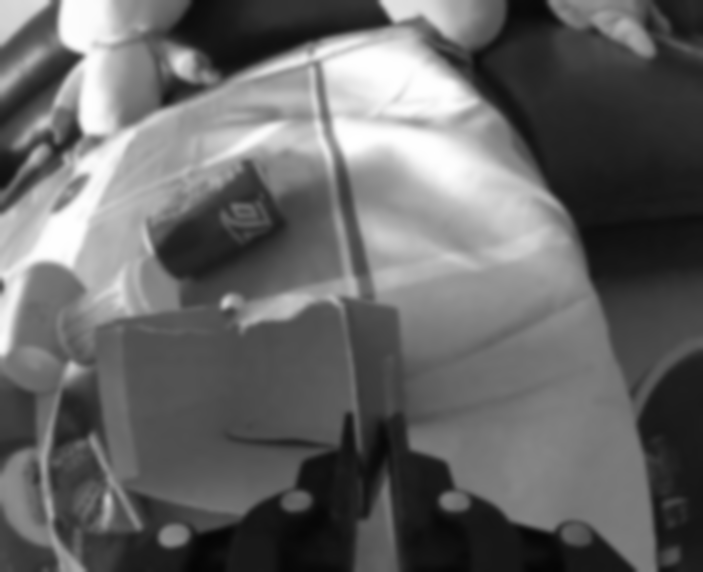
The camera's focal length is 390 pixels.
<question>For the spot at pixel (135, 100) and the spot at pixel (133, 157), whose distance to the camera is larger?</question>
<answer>The spot at pixel (135, 100)</answer>
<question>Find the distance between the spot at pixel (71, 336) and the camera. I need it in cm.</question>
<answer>22 cm</answer>
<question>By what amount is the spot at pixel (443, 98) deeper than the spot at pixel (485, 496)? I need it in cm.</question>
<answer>16 cm</answer>
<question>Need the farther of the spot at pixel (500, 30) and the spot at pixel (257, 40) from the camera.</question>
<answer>The spot at pixel (257, 40)</answer>
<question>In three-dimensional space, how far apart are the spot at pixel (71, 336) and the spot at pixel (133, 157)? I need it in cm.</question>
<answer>33 cm</answer>
